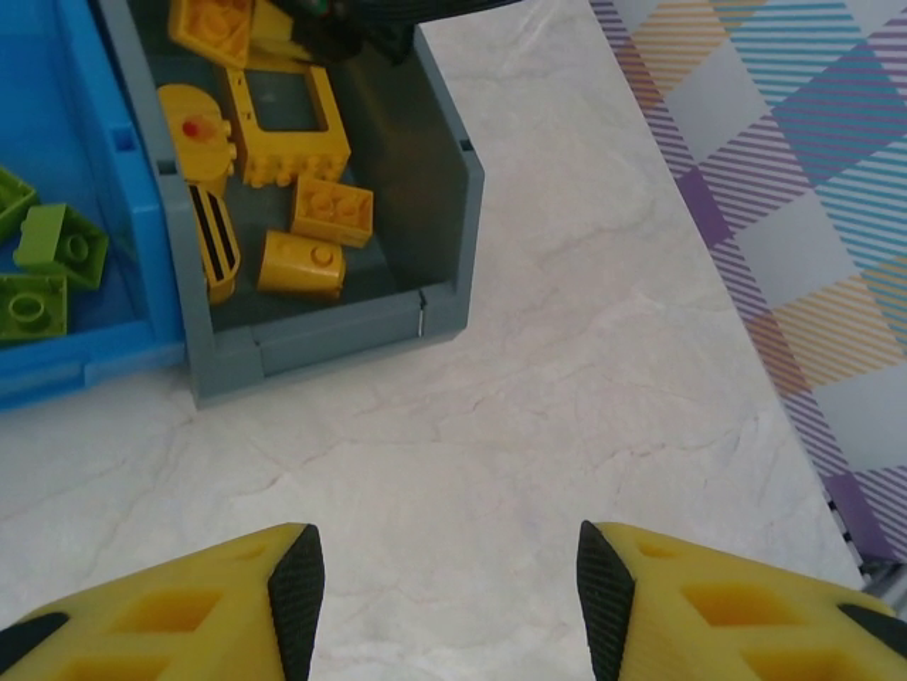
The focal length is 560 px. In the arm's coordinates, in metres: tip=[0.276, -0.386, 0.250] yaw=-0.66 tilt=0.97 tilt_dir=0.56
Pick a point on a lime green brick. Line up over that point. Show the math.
Lime green brick: at (61, 241)
Where the gripper would land: (245, 581)
Error right in the picture ≈ -0.112 m
Error up in the picture ≈ 0.151 m
Picture right, in the arm's axes = (cos(yaw), sin(yaw)) = (cos(-0.66), sin(-0.66)) = (0.790, -0.613)
Picture up, in the arm's axes = (-sin(yaw), cos(yaw)) = (0.613, 0.790)
Move = error right × picture right + error up × picture up = -0.112 × (0.790, -0.613) + 0.151 × (0.613, 0.790) = (0.004, 0.188) m
Target = tip + move = (0.276, -0.386) + (0.004, 0.188) = (0.280, -0.198) m
Length of the move = √(0.004² + 0.188²) = 0.188 m
Lined up before moving (within 0.02 m)? 0.188 ≥ 0.02, so no
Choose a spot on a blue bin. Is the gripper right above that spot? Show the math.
Blue bin: at (71, 142)
Where the gripper would land: (245, 581)
Error right in the picture ≈ -0.128 m
Error up in the picture ≈ 0.227 m
Picture right, in the arm's axes = (cos(yaw), sin(yaw)) = (cos(-0.66), sin(-0.66)) = (0.790, -0.613)
Picture up, in the arm's axes = (-sin(yaw), cos(yaw)) = (0.613, 0.790)
Move = error right × picture right + error up × picture up = -0.128 × (0.790, -0.613) + 0.227 × (0.613, 0.790) = (0.038, 0.258) m
Target = tip + move = (0.276, -0.386) + (0.038, 0.258) = (0.314, -0.128) m
Length of the move = √(0.038² + 0.258²) = 0.261 m
Lined up (within 0.02 m)? 0.261 ≥ 0.02, so no
